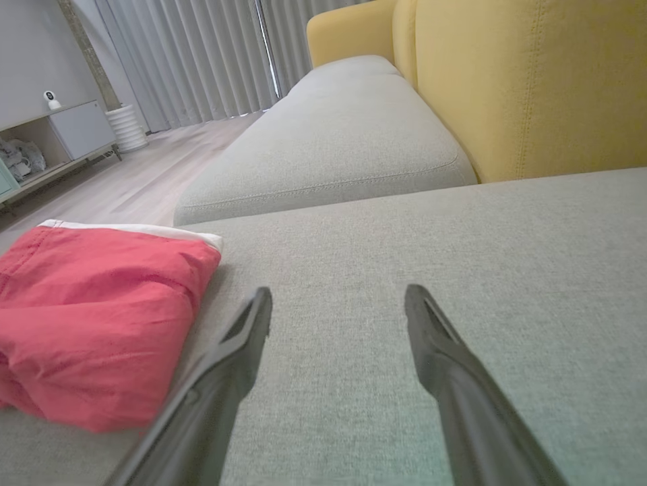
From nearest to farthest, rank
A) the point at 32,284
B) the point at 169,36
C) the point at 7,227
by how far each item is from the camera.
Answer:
the point at 32,284 → the point at 7,227 → the point at 169,36

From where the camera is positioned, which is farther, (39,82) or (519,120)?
(39,82)

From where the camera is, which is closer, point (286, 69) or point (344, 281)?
point (344, 281)

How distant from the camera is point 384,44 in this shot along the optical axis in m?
2.38

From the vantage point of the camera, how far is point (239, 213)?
23.03 inches

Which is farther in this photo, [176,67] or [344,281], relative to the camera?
[176,67]

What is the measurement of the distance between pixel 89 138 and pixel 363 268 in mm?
3182

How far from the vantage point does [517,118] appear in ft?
1.46

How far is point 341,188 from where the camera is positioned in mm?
549

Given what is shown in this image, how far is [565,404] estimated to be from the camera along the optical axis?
0.14 m

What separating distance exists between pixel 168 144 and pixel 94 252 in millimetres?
3243

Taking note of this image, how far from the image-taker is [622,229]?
23.0 cm

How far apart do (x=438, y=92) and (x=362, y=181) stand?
53.1 centimetres

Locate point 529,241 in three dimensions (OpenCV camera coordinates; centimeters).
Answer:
(15.0, -0.1, 23.7)

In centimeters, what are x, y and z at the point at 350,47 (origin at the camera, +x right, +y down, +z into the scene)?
(19.0, -137.6, 244.2)

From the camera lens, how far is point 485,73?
504mm

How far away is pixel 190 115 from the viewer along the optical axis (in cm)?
376.9

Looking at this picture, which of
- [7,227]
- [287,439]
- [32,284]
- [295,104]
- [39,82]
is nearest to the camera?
[287,439]

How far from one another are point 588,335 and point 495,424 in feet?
0.48

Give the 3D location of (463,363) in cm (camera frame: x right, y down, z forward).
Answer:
(3.2, 2.7, 7.2)

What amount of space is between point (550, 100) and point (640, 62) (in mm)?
95

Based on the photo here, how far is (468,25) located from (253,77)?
3.35 m

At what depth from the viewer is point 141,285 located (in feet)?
0.71
